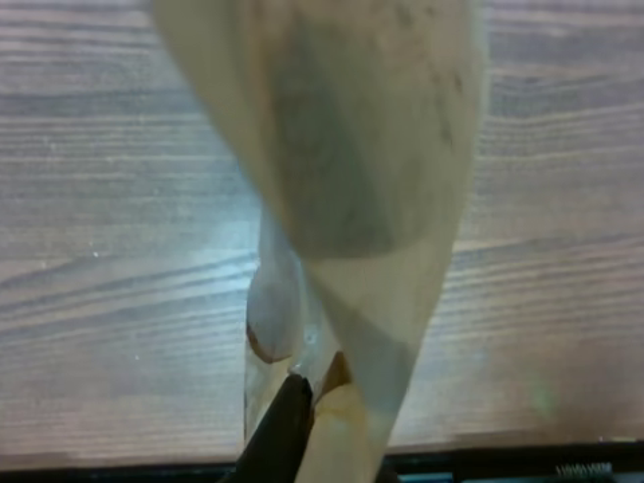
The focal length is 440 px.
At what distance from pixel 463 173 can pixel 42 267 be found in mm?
239

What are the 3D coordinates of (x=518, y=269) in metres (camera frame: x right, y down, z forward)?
(0.118, 0.016, 0.261)

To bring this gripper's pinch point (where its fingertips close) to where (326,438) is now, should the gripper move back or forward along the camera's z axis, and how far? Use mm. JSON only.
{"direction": "back", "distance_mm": 28}

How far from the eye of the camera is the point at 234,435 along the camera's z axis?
33.1 cm

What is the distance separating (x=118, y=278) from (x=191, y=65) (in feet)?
0.427

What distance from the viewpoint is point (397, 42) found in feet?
0.628

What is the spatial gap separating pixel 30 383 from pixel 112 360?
6.3 centimetres

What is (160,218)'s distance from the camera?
9.16 inches

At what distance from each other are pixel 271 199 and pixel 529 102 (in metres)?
0.136

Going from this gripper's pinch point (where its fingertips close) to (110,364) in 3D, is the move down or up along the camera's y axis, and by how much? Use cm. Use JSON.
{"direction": "down", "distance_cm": 4.7}

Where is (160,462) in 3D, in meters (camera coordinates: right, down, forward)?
(-0.129, 0.175, 0.343)

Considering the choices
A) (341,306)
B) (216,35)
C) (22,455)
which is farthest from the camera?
(22,455)

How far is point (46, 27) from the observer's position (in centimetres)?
18.3

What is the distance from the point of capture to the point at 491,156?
0.224 meters

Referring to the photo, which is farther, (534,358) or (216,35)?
(534,358)

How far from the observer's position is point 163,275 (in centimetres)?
25.2

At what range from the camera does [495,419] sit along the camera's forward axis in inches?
13.13

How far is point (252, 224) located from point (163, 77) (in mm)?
85

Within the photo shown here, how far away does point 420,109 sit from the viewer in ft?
0.682

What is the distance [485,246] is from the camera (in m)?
0.252

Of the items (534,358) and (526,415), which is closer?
(534,358)

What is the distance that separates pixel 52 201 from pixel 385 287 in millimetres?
188

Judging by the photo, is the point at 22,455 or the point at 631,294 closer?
the point at 631,294

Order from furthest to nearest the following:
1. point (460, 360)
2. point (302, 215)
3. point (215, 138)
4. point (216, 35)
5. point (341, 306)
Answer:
point (460, 360) > point (341, 306) > point (302, 215) > point (215, 138) > point (216, 35)

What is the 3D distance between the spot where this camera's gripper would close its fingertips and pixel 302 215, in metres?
0.148

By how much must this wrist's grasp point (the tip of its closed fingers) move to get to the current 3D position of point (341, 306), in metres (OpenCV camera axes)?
(0.013, 0.005, 0.168)

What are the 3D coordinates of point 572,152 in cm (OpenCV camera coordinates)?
(12.9, -4.6, 22.4)
